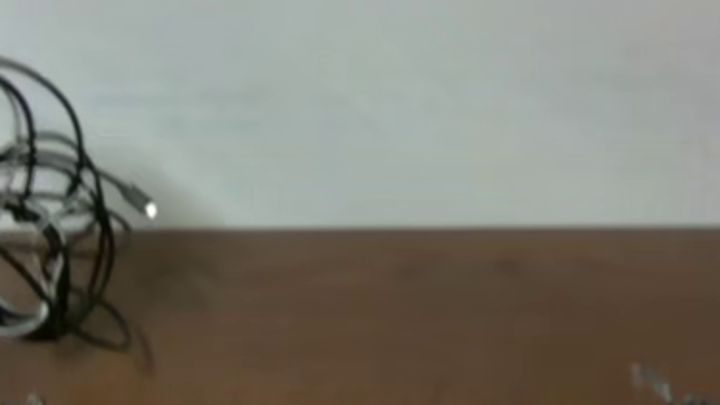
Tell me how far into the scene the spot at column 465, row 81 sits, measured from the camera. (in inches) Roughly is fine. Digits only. 23
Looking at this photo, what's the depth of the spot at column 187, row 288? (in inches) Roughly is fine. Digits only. 21
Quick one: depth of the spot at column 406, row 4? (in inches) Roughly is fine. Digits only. 22
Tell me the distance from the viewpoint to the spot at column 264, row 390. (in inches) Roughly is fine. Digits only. 17
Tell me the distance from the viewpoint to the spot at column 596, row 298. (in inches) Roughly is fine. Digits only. 20
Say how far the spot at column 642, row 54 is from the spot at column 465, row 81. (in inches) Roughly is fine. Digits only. 6
